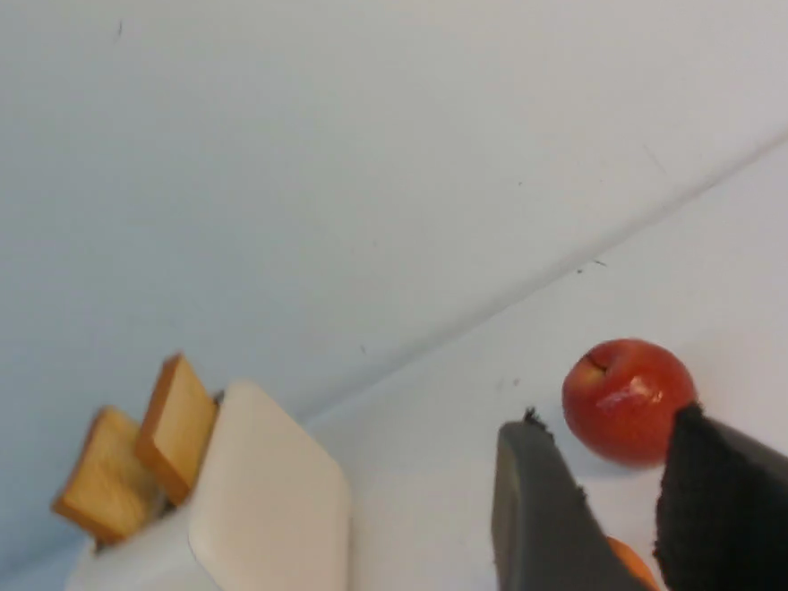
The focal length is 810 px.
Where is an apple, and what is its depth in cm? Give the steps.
Position in the image: (629, 394)
Endpoints: (596, 454), (654, 344)
Span in pixels = sqrt((654 - 596)^2 + (454 - 344)^2) = 124 px
True span ≈ 7.6 cm
Distance = focal length * true span / span in pixels = 810 * 7.6 / 124 = 49.6 cm
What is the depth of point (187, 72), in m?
0.67
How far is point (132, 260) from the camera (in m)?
0.76
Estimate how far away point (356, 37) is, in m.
0.65
